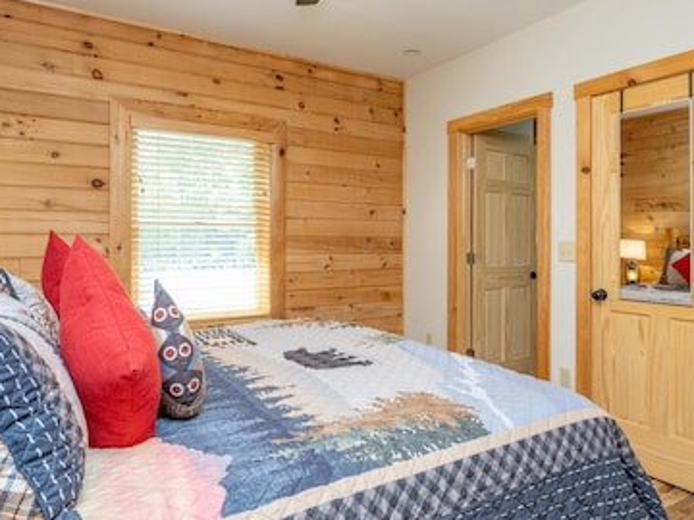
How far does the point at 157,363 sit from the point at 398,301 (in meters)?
3.42

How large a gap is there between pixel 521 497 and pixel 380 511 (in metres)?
0.41

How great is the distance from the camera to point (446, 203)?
4.13m

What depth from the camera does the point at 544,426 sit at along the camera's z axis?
1.42m

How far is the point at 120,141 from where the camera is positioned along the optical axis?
11.5 ft

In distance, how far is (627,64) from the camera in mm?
2690

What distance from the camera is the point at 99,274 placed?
140cm

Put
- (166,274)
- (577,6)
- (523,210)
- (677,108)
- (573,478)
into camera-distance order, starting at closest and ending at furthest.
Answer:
1. (573,478)
2. (677,108)
3. (577,6)
4. (166,274)
5. (523,210)

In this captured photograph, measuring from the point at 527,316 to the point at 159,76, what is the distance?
3380 mm

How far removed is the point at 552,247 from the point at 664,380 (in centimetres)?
97

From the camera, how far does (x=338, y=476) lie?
115cm

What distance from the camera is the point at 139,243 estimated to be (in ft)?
11.9

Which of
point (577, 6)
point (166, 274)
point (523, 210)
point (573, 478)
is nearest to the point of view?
point (573, 478)

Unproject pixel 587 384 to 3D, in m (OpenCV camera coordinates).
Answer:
(1.39, 0.71, 2.99)

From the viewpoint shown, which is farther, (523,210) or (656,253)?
(523,210)

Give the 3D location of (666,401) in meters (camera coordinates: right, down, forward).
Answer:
(1.63, 0.72, 2.60)

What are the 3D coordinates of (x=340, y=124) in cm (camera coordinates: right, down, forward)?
(-4, -110, 426)

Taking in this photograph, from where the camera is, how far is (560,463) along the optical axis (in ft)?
4.61

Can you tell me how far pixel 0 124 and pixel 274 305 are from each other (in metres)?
2.00

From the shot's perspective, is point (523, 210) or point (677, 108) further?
point (523, 210)

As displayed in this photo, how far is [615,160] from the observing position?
278 centimetres

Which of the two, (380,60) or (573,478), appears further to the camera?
(380,60)

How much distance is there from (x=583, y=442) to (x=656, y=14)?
2279mm
